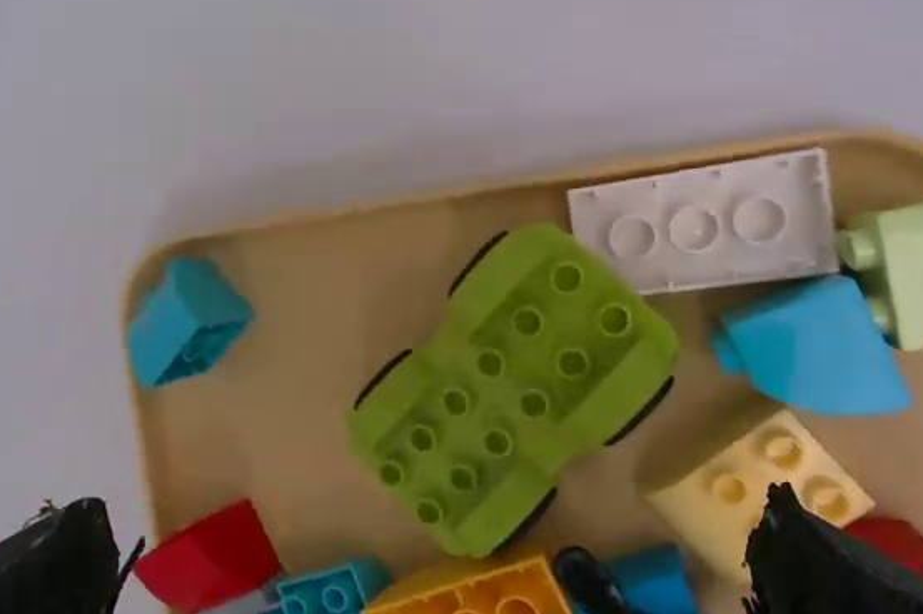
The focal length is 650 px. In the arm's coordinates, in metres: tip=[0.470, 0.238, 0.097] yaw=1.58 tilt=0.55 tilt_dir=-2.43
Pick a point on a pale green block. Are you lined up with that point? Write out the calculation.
Pale green block: at (897, 249)
Going straight down, the gripper lands at: (552, 412)
Gap right in the picture ≈ 0.078 m
Gap up in the picture ≈ 0.043 m
Picture right, in the arm's axes = (cos(yaw), sin(yaw)) = (cos(1.58), sin(1.58)) = (-0.009, 1.000)
Picture up, in the arm's axes = (-sin(yaw), cos(yaw)) = (-1.000, -0.009)
Move = gap right × picture right + gap up × picture up = 0.078 × (-0.009, 1.000) + 0.043 × (-1.000, -0.009) = (-0.044, 0.078) m
Goal = tip + move = (0.470, 0.238) + (-0.044, 0.078) = (0.426, 0.316) m
Distance to move = √((-0.044)² + 0.078²) = 0.090 m
Lined up (within 0.02 m)? 0.090 ≥ 0.02, so no
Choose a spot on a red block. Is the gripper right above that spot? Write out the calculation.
Red block: at (221, 558)
Going straight down, the gripper lands at: (552, 412)
Gap right in the picture ≈ -0.115 m
Gap up in the picture ≈ -0.059 m
Picture right, in the arm's axes = (cos(yaw), sin(yaw)) = (cos(1.58), sin(1.58)) = (-0.009, 1.000)
Picture up, in the arm's axes = (-sin(yaw), cos(yaw)) = (-1.000, -0.009)
Move = gap right × picture right + gap up × picture up = -0.115 × (-0.009, 1.000) + (-0.059) × (-1.000, -0.009) = (0.060, -0.114) m
Goal = tip + move = (0.470, 0.238) + (0.060, -0.114) = (0.530, 0.124) m
Distance to move = √(0.060² + (-0.114)²) = 0.129 m
Lined up (within 0.02 m)? 0.129 ≥ 0.02, so no
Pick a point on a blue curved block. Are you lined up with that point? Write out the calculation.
Blue curved block: at (810, 346)
Going straight down, the gripper lands at: (552, 412)
Gap right in the picture ≈ 0.061 m
Gap up in the picture ≈ 0.021 m
Picture right, in the arm's axes = (cos(yaw), sin(yaw)) = (cos(1.58), sin(1.58)) = (-0.009, 1.000)
Picture up, in the arm's axes = (-sin(yaw), cos(yaw)) = (-1.000, -0.009)
Move = gap right × picture right + gap up × picture up = 0.061 × (-0.009, 1.000) + 0.021 × (-1.000, -0.009) = (-0.022, 0.061) m
Goal = tip + move = (0.470, 0.238) + (-0.022, 0.061) = (0.448, 0.299) m
Distance to move = √((-0.022)² + 0.061²) = 0.065 m
Lined up (within 0.02 m)? 0.065 ≥ 0.02, so no
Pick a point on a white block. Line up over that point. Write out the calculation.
White block: at (743, 221)
Going straight down, the gripper lands at: (552, 412)
Gap right in the picture ≈ 0.047 m
Gap up in the picture ≈ 0.052 m
Picture right, in the arm's axes = (cos(yaw), sin(yaw)) = (cos(1.58), sin(1.58)) = (-0.009, 1.000)
Picture up, in the arm's axes = (-sin(yaw), cos(yaw)) = (-1.000, -0.009)
Move = gap right × picture right + gap up × picture up = 0.047 × (-0.009, 1.000) + 0.052 × (-1.000, -0.009) = (-0.052, 0.047) m
Goal = tip + move = (0.470, 0.238) + (-0.052, 0.047) = (0.418, 0.285) m
Distance to move = √((-0.052)² + 0.047²) = 0.070 m
Lined up already (within 0.02 m)? 0.070 ≥ 0.02, so no
